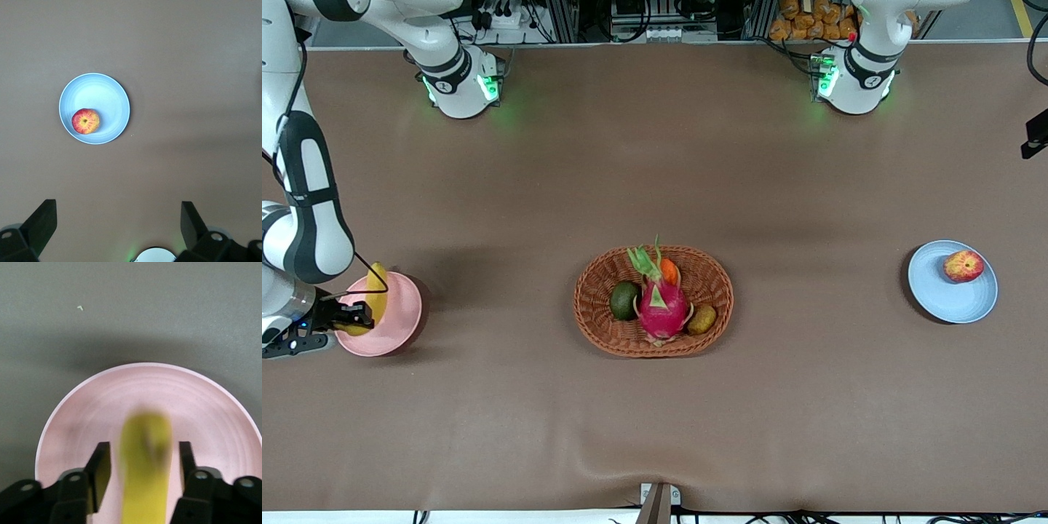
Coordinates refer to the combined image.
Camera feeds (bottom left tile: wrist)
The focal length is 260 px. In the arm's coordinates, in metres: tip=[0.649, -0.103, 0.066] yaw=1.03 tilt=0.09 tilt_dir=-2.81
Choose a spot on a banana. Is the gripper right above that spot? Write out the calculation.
Banana: pixel (144, 469)
Spot straight below the gripper: (152, 434)
Error right in the picture: about -0.005 m
Error up in the picture: about -0.024 m
Picture right, in the arm's axes = (cos(yaw), sin(yaw)) = (cos(1.03), sin(1.03)) = (0.515, 0.857)
Picture up, in the arm's axes = (-sin(yaw), cos(yaw)) = (-0.857, 0.515)
Move = error right * picture right + error up * picture up = -0.005 * (0.515, 0.857) + (-0.024) * (-0.857, 0.515) = (0.018, -0.017) m
Target = tip + move = (0.649, -0.103) + (0.018, -0.017) = (0.667, -0.120) m
Length of the move = sqrt(0.018^2 + (-0.017)^2) = 0.025 m
Lined up (within 0.02 m)? 0.025 >= 0.02, so no
